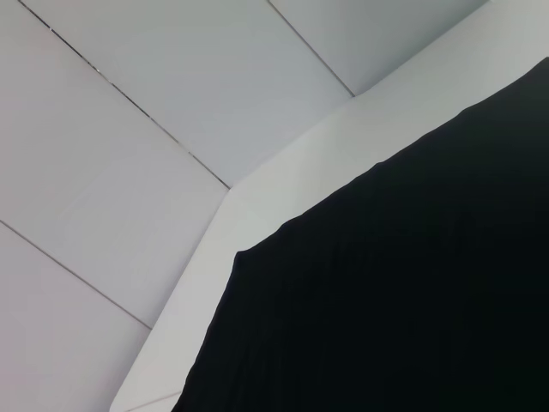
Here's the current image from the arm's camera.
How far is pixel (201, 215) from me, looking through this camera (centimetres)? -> 113.1
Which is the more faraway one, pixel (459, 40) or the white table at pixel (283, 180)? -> white table at pixel (283, 180)
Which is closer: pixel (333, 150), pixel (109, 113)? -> pixel (333, 150)
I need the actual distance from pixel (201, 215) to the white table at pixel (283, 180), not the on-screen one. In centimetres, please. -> 25.7
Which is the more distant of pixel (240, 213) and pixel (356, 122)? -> pixel (240, 213)
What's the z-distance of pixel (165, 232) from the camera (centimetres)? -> 106.0
